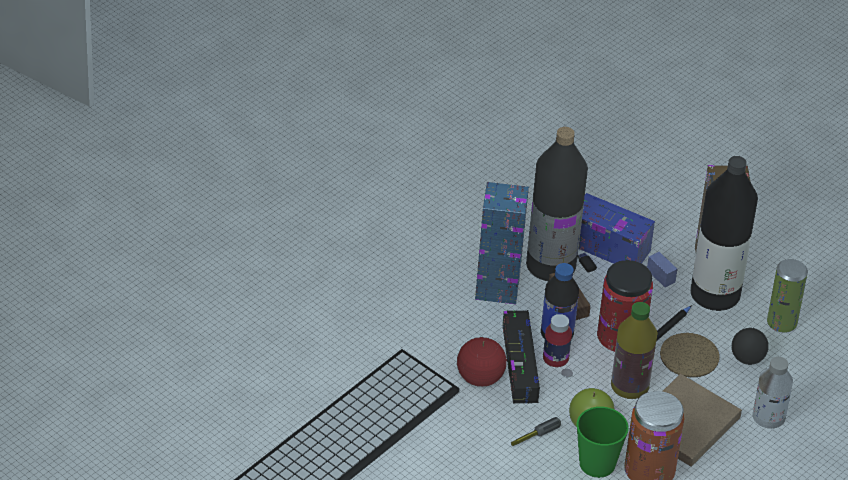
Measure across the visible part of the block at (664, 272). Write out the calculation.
Real size ≈ 6.2 cm
Endpoints: (649, 256), (674, 282)
Apparent size = √((674 - 649)² + (282 - 256)²) = 36 px
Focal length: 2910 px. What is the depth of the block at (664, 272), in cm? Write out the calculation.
Depth = focal length · real size / apparent size = 2910 · 6.2 / 36 = 501.2 cm
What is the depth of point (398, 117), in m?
5.34
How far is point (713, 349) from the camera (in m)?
4.95
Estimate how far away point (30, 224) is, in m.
5.09
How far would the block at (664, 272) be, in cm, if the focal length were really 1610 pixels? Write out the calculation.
Depth = focal length · real size / apparent size = 1610 · 6.2 / 36 = 277.3 cm
